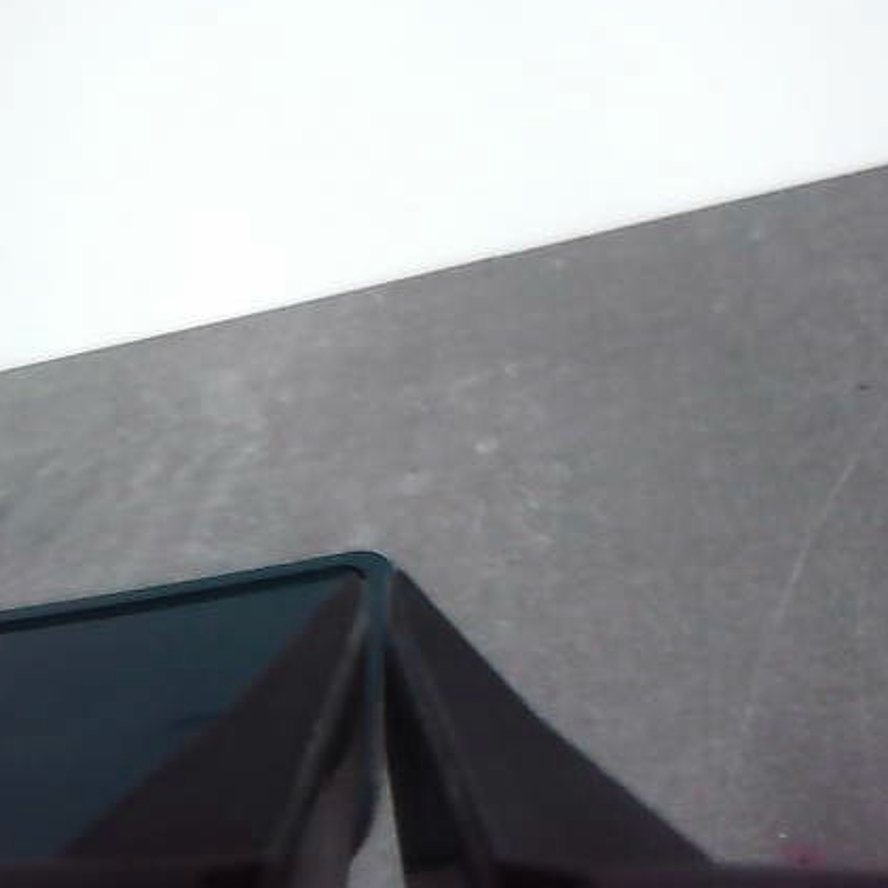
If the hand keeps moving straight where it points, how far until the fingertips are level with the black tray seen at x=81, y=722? roughly 224 mm
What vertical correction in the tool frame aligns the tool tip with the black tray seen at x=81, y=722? down: 213 mm
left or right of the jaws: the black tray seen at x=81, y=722 left
